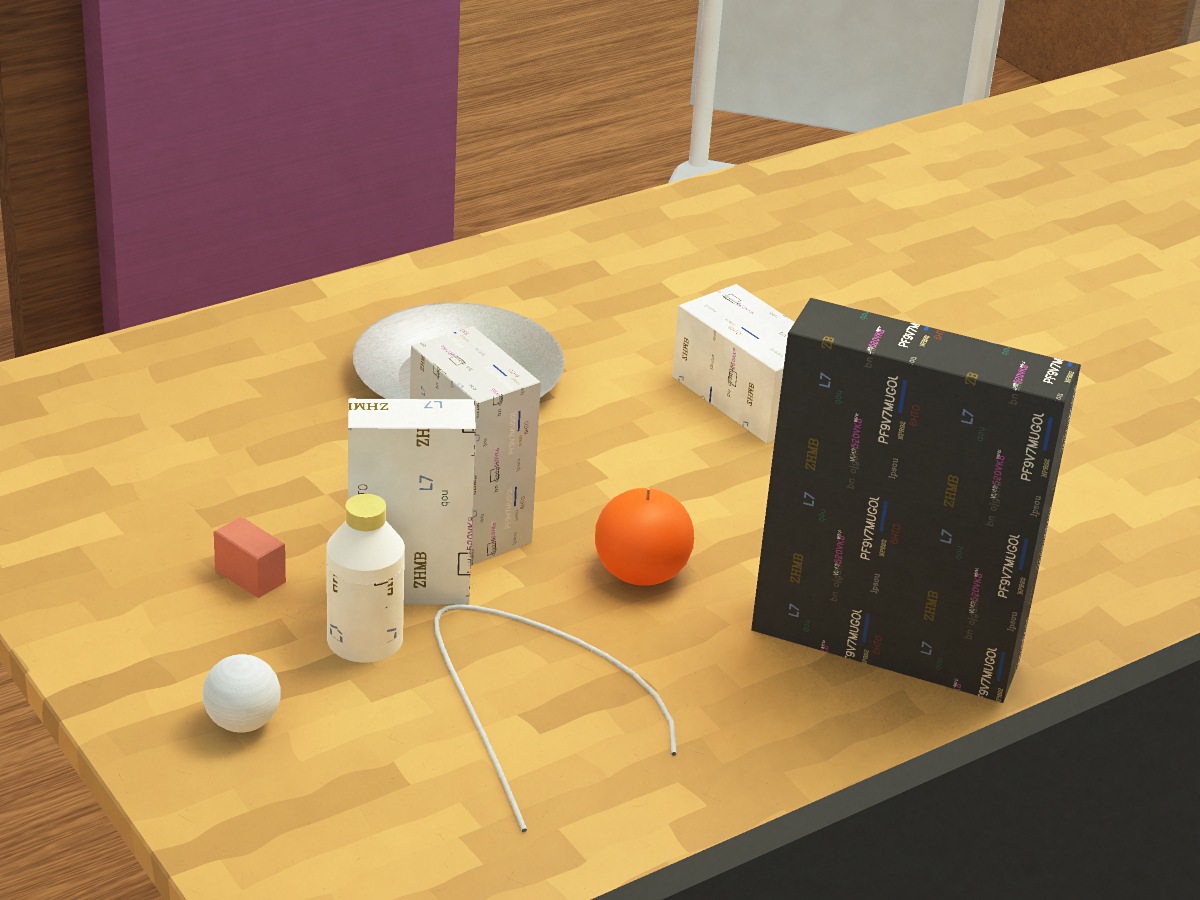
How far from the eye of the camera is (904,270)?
7.779ft

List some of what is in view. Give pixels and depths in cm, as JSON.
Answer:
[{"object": "box", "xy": [496, 433], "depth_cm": 187.0}]

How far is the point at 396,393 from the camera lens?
2115 millimetres

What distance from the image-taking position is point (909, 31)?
3291 mm

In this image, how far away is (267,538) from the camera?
1877 millimetres

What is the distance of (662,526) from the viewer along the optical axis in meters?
1.880

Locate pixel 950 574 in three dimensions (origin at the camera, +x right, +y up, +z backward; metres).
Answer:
(0.263, -0.093, -1.783)

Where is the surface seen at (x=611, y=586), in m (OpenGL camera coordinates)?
(0.009, -0.110, -1.919)

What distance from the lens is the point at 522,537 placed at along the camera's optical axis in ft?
6.397

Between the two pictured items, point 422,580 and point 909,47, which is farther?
point 909,47

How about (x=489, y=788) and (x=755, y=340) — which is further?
(x=755, y=340)

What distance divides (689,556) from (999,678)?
0.871 feet

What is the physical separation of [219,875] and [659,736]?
347 mm

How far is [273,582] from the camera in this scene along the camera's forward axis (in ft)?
6.181

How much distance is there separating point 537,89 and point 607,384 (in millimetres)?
2610

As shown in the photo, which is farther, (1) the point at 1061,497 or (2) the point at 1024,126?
(2) the point at 1024,126

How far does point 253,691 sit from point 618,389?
1.859ft

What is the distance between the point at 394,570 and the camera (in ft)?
5.861
